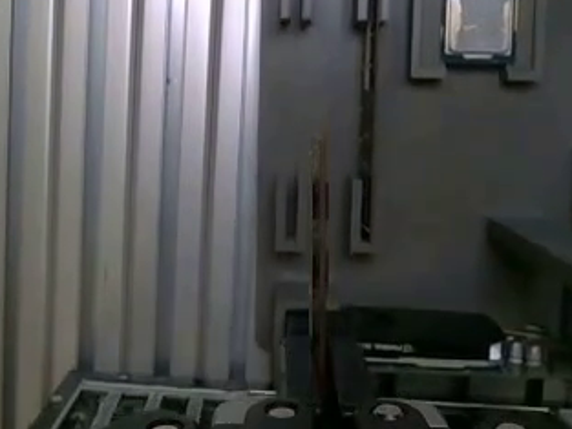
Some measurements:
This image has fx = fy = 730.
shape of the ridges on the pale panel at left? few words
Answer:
long, straight vertical ribs
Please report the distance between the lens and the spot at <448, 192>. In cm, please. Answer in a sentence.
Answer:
I'd say 36.7 centimeters.
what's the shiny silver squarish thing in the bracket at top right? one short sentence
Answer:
It looks like a computer processor chip with a metal lid.
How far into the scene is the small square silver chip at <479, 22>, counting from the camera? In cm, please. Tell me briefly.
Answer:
34.2 centimeters, roughly.
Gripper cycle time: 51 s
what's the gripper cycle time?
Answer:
51 s
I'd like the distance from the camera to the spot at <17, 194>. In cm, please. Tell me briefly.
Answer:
About 36.7 centimeters from the camera.
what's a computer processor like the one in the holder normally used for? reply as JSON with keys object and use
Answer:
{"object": "computer processor", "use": "running a computer's instructions and calculations"}
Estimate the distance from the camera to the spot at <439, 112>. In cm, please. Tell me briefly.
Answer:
About 36.0 centimeters.
